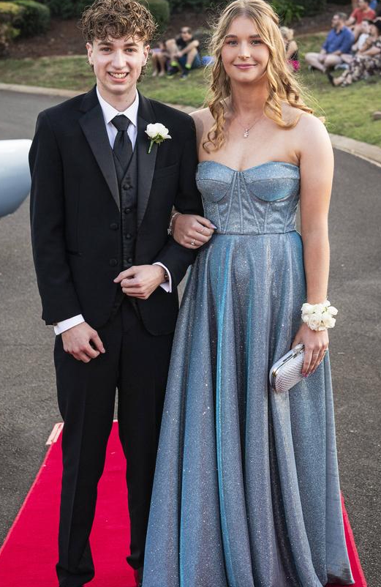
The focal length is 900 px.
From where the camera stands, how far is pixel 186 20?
2475 centimetres

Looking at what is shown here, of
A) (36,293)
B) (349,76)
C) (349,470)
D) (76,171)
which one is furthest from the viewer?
(349,76)

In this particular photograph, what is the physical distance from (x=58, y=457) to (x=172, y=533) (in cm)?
157

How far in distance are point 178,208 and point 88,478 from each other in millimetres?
1087

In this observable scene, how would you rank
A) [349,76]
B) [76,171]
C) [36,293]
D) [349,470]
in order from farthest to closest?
[349,76] > [36,293] > [349,470] > [76,171]

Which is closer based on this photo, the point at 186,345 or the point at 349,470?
the point at 186,345

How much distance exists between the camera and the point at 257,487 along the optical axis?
11.3ft

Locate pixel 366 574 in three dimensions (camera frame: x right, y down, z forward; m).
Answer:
(0.75, 1.20, 3.85)

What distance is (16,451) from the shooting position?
16.4 ft

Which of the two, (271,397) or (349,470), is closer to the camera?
(271,397)

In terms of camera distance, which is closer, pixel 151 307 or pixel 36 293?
pixel 151 307

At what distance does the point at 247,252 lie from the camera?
342 centimetres

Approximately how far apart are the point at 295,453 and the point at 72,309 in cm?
106

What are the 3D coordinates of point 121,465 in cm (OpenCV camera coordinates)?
(-36, 90, 472)

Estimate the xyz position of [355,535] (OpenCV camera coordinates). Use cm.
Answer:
(76, 111, 416)

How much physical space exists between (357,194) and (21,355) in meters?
6.14

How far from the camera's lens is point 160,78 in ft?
66.5

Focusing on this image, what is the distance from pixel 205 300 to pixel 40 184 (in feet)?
2.52

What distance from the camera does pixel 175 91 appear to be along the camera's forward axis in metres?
18.4

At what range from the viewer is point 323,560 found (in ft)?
11.8

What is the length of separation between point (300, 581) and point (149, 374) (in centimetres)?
101

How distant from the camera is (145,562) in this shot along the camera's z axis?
347cm

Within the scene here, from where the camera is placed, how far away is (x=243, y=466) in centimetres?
350
